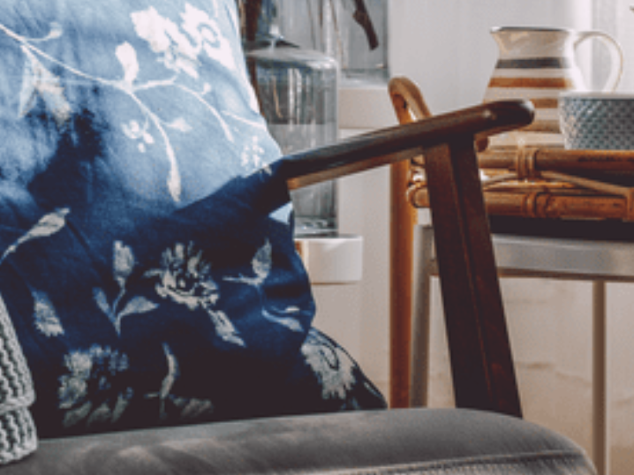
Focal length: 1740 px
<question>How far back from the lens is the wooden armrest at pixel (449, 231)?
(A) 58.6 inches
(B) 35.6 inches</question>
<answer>A</answer>
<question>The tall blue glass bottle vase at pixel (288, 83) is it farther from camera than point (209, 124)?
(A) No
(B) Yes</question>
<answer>B</answer>
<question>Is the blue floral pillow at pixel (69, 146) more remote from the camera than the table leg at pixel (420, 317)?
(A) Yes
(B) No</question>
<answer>B</answer>
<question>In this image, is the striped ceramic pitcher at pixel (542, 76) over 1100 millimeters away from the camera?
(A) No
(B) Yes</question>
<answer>B</answer>
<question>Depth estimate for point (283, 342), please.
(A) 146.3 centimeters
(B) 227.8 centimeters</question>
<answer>A</answer>
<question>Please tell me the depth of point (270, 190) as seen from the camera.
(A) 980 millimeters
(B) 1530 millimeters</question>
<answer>B</answer>
